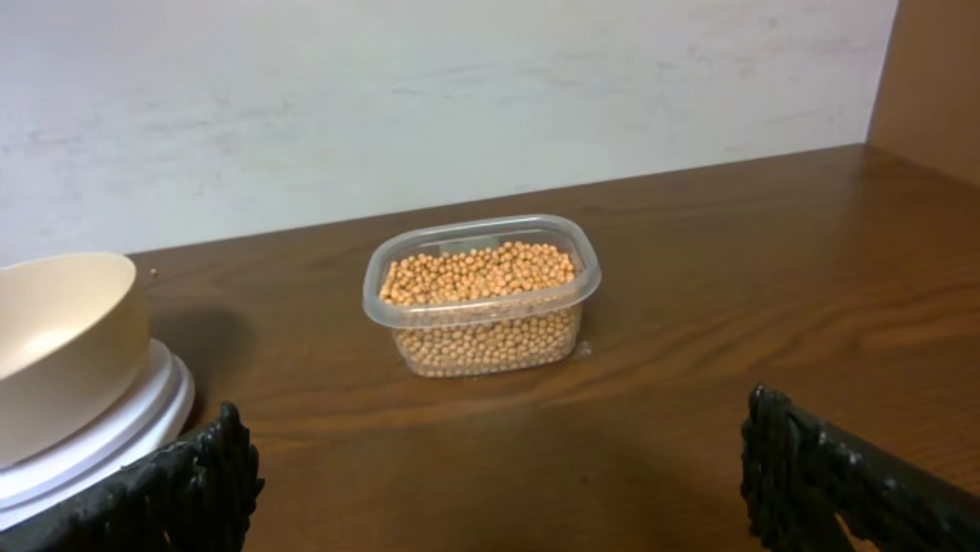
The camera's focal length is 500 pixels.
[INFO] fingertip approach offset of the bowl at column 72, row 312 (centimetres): 25
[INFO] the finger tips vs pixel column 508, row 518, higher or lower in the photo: higher
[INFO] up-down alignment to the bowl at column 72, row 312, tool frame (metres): down: 0.11
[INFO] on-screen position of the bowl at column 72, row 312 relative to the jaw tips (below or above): above
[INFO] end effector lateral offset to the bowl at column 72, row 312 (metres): left: 0.31
